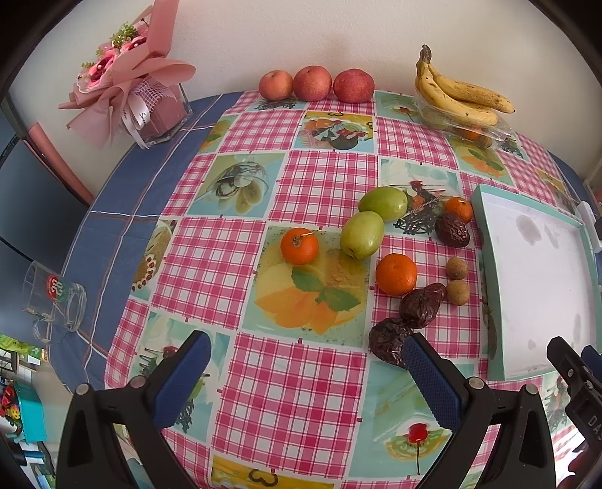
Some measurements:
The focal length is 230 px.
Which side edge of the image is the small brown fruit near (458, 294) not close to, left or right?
left
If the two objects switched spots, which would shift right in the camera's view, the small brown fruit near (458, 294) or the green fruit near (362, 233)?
the green fruit
